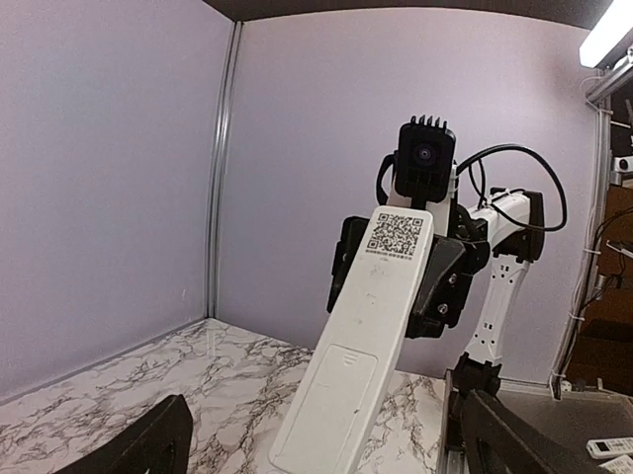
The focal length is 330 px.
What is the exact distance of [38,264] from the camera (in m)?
0.487

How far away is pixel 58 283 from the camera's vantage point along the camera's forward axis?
535 millimetres

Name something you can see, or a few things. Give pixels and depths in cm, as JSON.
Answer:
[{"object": "battery cover", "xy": [341, 379], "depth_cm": 13.5}, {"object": "remote control", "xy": [366, 327], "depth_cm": 14.9}]

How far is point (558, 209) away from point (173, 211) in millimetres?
971

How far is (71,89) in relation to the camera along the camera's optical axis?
0.493 meters

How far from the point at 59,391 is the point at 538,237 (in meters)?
0.931

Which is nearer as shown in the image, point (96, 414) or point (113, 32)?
point (96, 414)

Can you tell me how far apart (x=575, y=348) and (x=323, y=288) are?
0.677 meters

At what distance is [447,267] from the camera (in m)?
0.190

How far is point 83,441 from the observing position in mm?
374

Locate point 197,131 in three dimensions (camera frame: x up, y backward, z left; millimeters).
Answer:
(320, -872, 358)

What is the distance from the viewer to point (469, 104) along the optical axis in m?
0.693

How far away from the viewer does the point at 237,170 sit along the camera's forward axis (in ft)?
3.134

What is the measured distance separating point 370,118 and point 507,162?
0.352 meters

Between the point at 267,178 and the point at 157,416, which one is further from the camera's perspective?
the point at 267,178

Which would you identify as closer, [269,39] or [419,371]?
[419,371]

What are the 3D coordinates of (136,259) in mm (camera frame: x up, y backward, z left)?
(-37, -735, 457)

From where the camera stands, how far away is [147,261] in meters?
0.772
